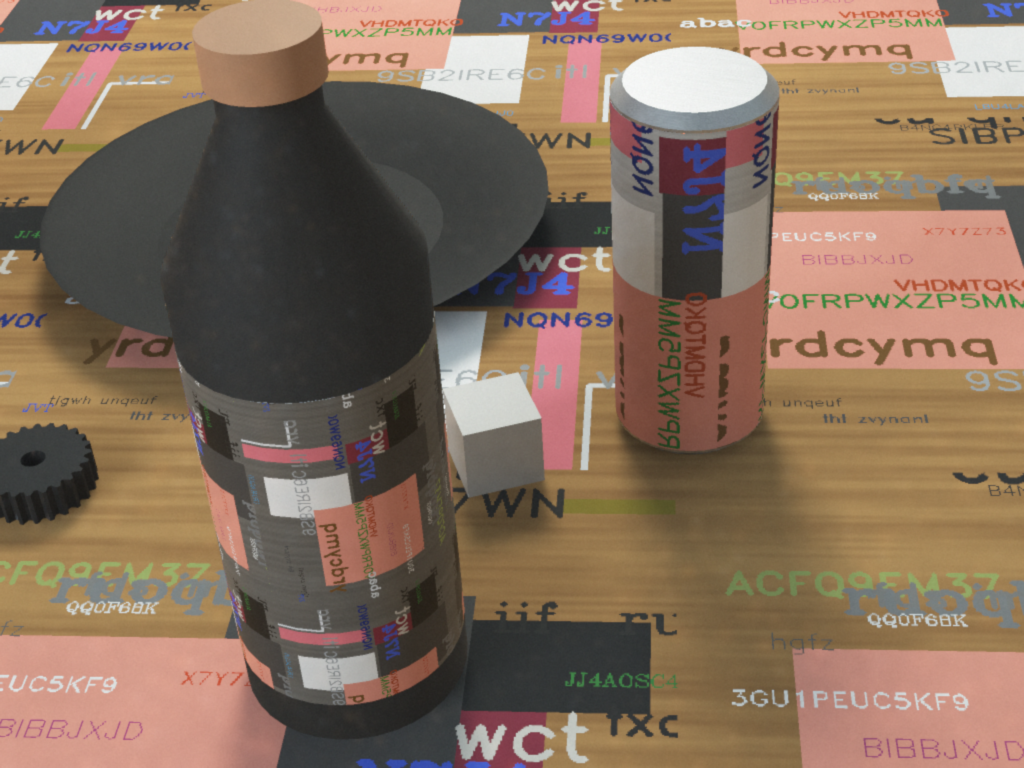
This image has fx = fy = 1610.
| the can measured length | 14 cm. |
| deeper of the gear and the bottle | The gear. |
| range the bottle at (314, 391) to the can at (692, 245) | 16 cm. |
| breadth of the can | 5 cm. |
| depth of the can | 51 cm. |
